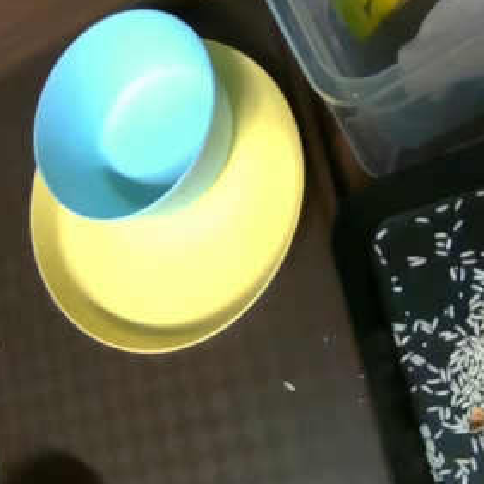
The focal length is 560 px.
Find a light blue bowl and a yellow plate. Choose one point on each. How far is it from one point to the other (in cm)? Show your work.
Light blue bowl: at (133, 115), depth ≈ 35.0 cm
Yellow plate: at (155, 278), depth ≈ 33.2 cm
Difference in the image plane ≈ 10.4 cm
Depth difference = 35.0 - 33.2 = 1.8 cm
Total distance = √(difference in the image plane² + depth difference²) = √(10.4² + 1.8²) = 10.6 cm
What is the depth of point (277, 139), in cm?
30.4
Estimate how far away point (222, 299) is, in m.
0.314
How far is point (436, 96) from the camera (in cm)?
26.1
